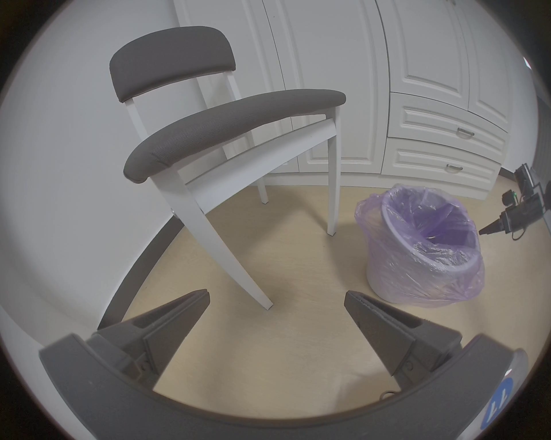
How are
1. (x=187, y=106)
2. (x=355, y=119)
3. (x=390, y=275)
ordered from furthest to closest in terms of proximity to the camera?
(x=187, y=106)
(x=355, y=119)
(x=390, y=275)

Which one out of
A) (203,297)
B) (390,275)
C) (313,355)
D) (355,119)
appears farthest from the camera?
(355,119)

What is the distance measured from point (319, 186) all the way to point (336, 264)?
45.6 centimetres

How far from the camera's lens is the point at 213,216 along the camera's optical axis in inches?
30.35

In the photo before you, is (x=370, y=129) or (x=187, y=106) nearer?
(x=370, y=129)

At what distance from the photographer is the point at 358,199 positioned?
633mm

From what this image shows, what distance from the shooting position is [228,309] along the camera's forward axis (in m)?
0.41

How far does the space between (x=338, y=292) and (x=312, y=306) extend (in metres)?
0.08

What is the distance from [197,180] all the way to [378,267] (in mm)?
317

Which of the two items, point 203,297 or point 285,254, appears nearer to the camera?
point 203,297

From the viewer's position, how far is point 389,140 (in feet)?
1.57

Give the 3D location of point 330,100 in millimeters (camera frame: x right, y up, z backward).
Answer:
(94, 202, -197)

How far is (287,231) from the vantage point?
0.58 m

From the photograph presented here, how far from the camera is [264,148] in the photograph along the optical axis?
0.18 m

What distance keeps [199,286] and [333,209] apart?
1.754ft

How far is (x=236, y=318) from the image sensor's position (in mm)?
382

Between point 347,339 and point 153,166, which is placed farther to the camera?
point 347,339

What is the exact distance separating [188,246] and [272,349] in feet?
1.86

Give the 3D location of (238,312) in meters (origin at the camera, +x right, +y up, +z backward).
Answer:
(-0.108, -0.275, -0.394)

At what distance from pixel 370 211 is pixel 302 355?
0.37 metres

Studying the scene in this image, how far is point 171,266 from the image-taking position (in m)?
0.58

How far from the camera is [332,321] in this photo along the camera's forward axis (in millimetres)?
325

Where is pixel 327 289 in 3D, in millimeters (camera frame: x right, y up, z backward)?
(151, -198, -392)
